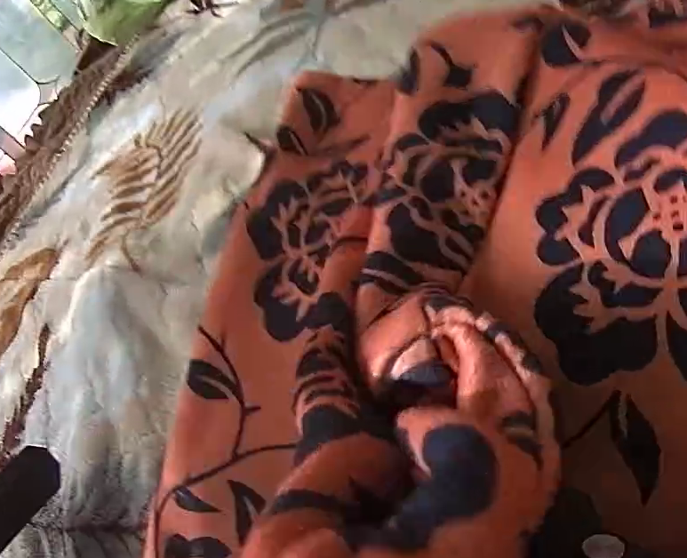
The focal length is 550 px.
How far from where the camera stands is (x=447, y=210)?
149 millimetres

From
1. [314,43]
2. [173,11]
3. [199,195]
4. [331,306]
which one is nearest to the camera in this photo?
[331,306]

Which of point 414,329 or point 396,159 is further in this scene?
point 396,159

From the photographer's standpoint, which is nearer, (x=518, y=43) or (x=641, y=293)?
(x=641, y=293)

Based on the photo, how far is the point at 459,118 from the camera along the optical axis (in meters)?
0.16

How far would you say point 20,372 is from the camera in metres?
0.34

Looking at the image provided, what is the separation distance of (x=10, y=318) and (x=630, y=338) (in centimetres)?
43.3

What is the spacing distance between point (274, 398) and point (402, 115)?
0.10 meters

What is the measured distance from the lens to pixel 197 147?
342mm

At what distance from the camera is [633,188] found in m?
0.12

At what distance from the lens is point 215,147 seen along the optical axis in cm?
32.2

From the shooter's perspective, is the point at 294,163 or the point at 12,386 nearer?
the point at 294,163

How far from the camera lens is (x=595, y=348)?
0.11 metres

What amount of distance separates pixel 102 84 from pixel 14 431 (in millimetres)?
407

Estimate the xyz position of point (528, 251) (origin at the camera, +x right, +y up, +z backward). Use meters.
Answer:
(0.046, 0.007, -0.133)

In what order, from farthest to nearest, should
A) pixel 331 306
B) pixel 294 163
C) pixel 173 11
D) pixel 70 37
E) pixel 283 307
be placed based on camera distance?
1. pixel 70 37
2. pixel 173 11
3. pixel 294 163
4. pixel 283 307
5. pixel 331 306

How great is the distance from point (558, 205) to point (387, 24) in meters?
0.23

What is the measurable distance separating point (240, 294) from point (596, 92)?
0.462 feet

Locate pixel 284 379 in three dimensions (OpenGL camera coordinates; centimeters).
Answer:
(-2.0, -3.3, -18.0)

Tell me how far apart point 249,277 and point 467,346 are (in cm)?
11.7

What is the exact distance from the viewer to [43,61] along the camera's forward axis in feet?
2.96

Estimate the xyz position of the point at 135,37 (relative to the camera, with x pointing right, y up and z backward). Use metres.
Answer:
(-0.264, 0.285, -0.586)

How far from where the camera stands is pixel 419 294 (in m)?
0.13
